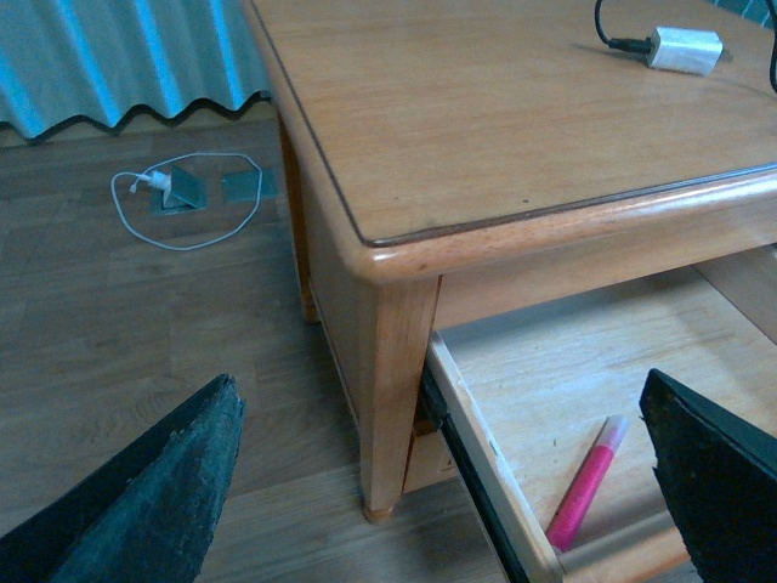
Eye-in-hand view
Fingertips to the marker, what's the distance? 297 millimeters
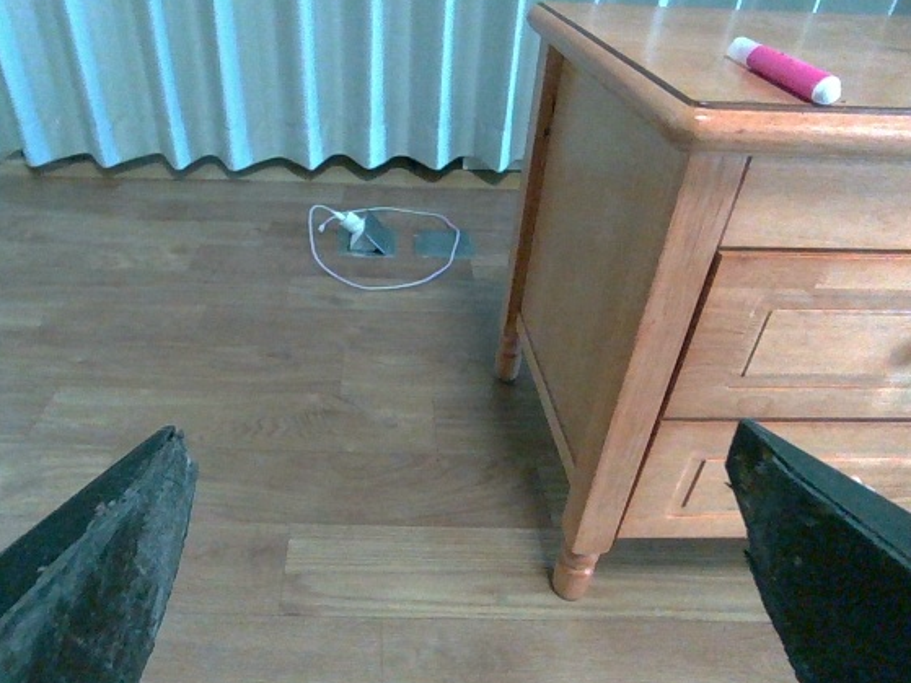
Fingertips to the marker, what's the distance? 391 millimeters
